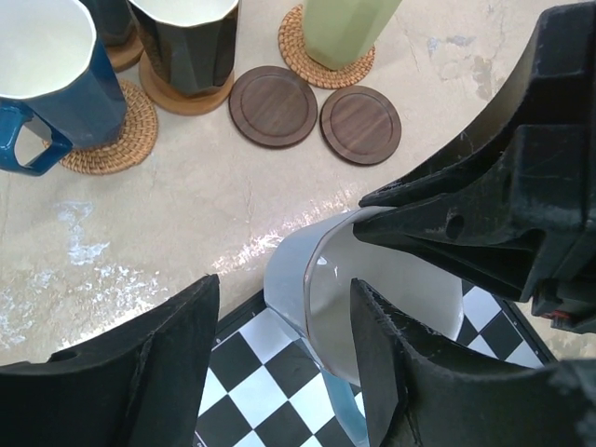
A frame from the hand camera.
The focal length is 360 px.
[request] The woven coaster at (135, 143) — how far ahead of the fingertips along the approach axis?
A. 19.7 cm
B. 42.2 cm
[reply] A.
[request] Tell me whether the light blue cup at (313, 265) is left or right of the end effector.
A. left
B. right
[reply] B.
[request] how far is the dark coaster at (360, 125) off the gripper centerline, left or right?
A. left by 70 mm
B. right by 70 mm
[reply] B.
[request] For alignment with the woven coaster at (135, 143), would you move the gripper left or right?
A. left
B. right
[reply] A.
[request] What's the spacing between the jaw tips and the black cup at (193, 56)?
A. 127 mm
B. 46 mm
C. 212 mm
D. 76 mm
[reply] C.
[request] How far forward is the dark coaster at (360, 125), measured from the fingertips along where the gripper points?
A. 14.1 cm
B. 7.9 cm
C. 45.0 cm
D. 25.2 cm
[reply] D.
